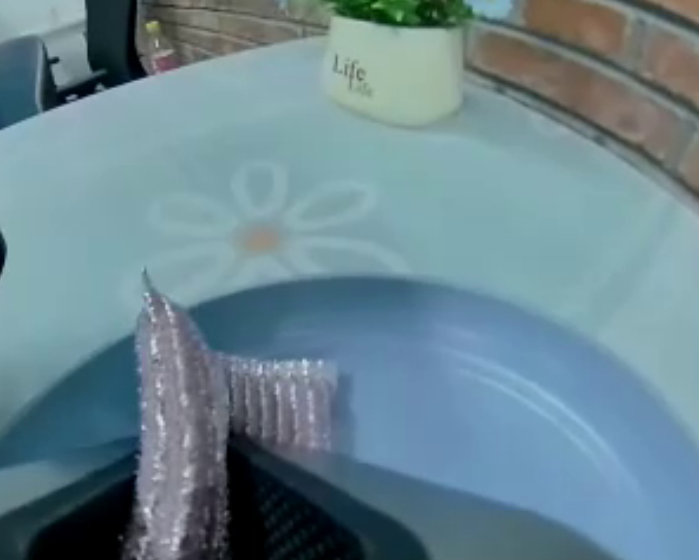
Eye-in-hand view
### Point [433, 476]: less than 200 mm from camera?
yep

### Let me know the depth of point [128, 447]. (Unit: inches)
~3.1 in

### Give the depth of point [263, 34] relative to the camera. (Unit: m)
~0.637 m

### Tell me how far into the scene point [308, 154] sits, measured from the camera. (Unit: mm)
~252 mm

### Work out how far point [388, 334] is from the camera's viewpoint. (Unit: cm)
~13.6 cm

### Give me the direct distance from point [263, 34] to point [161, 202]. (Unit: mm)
~625 mm

